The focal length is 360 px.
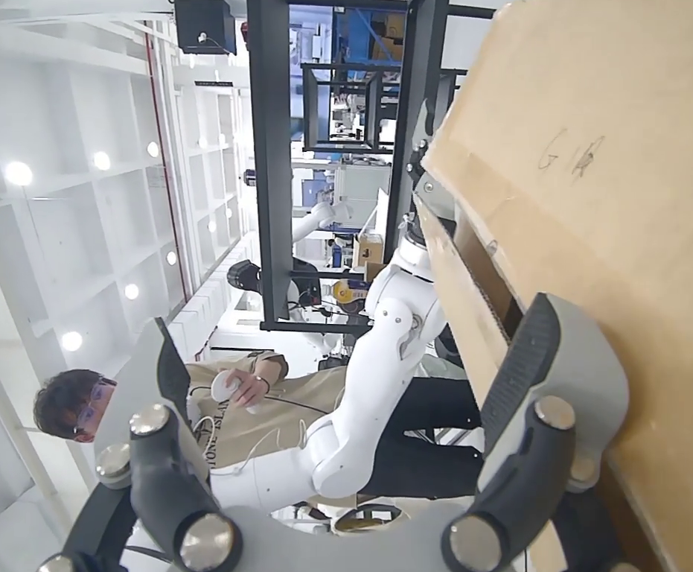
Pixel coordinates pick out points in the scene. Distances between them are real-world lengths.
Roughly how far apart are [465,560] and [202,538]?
0.041 m

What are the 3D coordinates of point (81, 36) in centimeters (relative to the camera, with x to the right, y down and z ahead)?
(-274.8, -256.5, 353.5)

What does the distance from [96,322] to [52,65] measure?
103.84 inches

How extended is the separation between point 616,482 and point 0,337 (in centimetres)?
410.1

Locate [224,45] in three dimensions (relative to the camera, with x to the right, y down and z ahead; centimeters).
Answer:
(-112.8, -219.3, 320.4)

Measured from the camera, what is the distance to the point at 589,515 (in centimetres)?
7.1

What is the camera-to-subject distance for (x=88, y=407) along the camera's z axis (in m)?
0.858

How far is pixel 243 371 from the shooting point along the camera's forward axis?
92.1 centimetres

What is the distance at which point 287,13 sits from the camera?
32.20 inches

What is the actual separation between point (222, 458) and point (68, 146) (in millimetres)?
4238

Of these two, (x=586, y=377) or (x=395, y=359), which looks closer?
(x=586, y=377)

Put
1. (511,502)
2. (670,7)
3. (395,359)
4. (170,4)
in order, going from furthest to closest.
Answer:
(170,4) > (395,359) > (670,7) > (511,502)

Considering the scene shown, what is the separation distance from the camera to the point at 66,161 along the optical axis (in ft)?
11.854

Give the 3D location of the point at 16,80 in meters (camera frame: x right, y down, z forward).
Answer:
(-2.911, -1.796, 2.996)

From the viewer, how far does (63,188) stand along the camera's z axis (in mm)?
3545

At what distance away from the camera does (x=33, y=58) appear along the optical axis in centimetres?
310.3

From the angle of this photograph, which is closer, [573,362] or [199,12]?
[573,362]

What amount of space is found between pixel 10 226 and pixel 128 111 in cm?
209.7

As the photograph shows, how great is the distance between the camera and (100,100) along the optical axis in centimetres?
392.9

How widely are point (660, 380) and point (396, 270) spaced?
0.382m

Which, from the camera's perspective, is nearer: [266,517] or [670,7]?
[266,517]

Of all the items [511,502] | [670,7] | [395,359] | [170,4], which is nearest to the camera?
[511,502]

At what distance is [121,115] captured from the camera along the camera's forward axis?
13.980 ft
